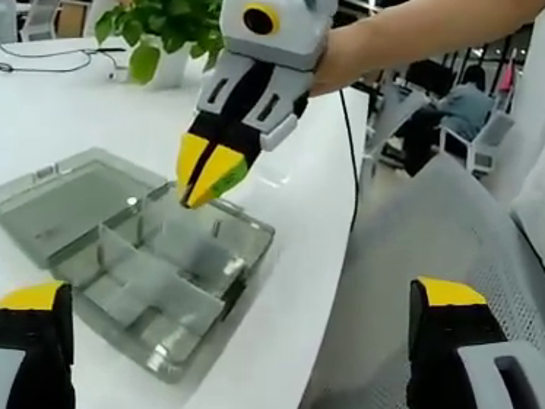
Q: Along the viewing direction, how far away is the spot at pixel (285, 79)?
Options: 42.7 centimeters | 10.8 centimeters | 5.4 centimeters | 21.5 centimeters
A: 21.5 centimeters
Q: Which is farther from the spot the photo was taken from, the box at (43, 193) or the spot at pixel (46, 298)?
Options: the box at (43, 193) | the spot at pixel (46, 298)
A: the box at (43, 193)
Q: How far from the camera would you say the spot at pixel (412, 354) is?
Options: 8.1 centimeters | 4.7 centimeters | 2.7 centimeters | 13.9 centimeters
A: 8.1 centimeters
